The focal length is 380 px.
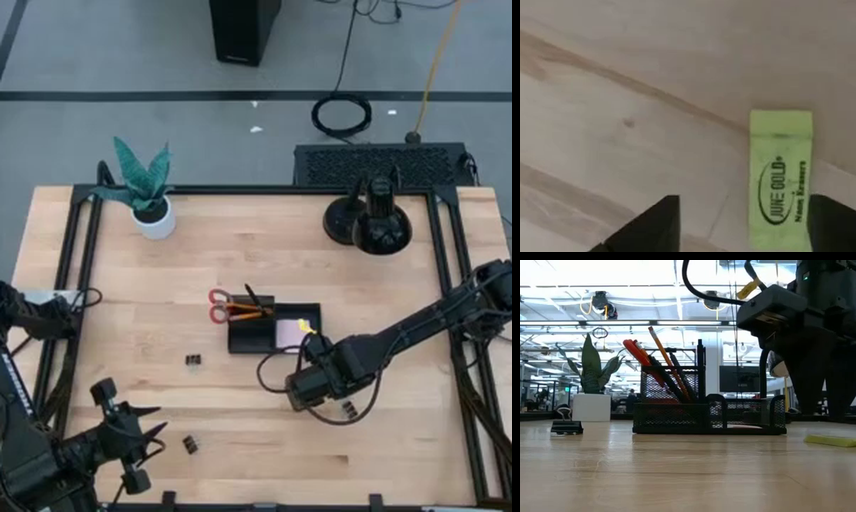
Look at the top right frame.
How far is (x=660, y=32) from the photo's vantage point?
0.121 metres

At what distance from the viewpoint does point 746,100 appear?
122mm

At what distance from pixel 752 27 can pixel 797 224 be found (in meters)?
0.069

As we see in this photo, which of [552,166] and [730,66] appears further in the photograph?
[552,166]

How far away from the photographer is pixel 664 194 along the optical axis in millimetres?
138

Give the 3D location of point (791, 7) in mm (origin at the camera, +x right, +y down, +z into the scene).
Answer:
(30, -35, 112)

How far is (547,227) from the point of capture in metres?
0.152

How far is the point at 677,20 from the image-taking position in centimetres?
11.9

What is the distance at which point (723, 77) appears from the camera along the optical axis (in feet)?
0.398

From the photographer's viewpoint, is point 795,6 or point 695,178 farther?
point 695,178

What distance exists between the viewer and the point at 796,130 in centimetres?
12.2

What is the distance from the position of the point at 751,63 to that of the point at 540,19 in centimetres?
6.9

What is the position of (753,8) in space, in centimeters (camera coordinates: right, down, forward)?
(2.0, -3.5, 11.4)

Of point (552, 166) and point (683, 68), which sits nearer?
point (683, 68)

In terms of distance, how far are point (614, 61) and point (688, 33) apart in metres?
0.026

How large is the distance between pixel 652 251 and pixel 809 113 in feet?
0.235

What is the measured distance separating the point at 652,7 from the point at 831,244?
8.4 centimetres

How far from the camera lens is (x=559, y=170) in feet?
0.470

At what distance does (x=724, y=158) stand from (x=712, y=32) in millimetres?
42

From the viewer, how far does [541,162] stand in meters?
0.144

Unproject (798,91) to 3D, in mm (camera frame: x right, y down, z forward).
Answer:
(35, -11, 118)
